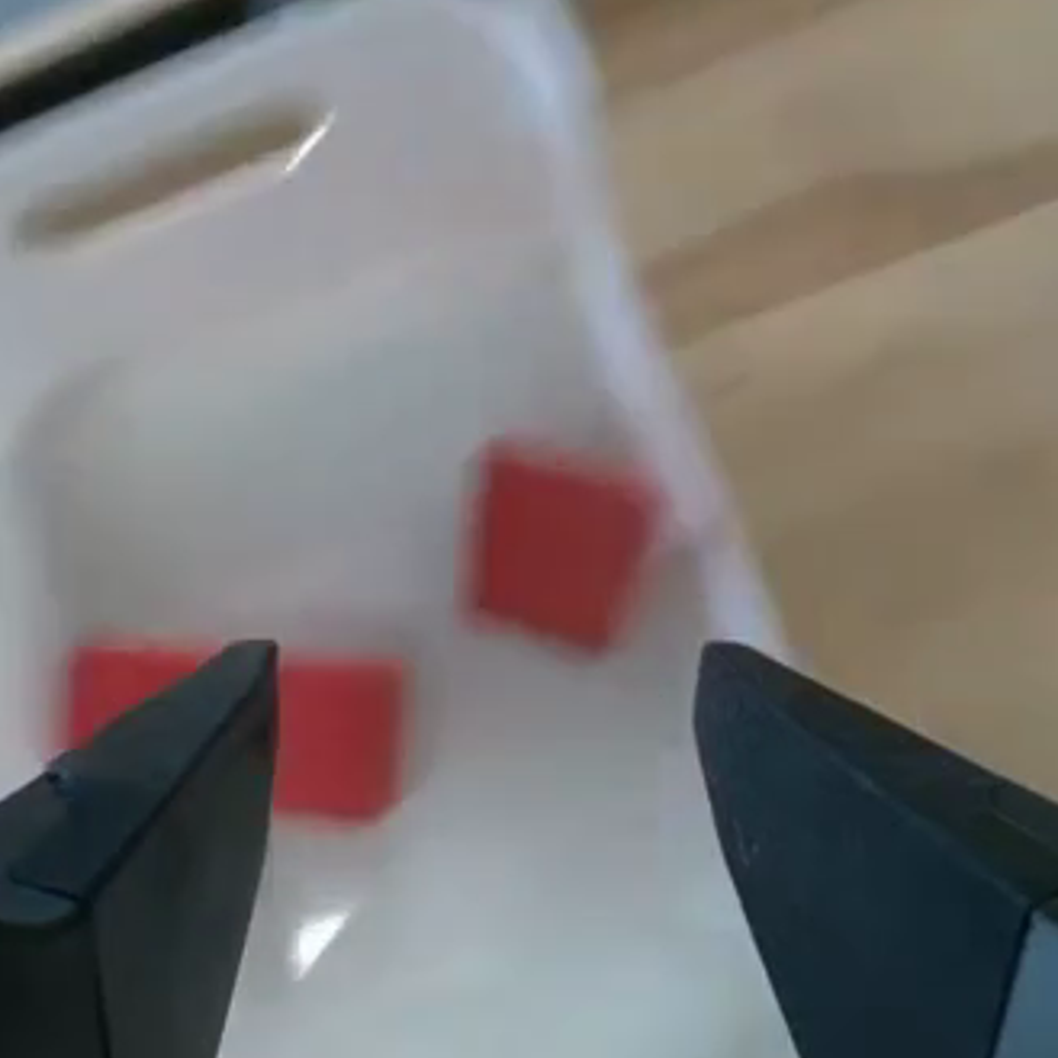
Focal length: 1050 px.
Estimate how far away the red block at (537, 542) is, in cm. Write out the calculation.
Real size ~ 3.1 cm
Opposite edges: (476, 527), (638, 567)
Size in pixels = sqrt((638 - 476)**2 + (567 - 527)**2) = 167 px
Depth = focal length * real size / size in pixels = 1050 * 3.1 / 167 = 19.5 cm
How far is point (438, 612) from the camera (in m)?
0.224
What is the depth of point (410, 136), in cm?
19.2
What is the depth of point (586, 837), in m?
0.212
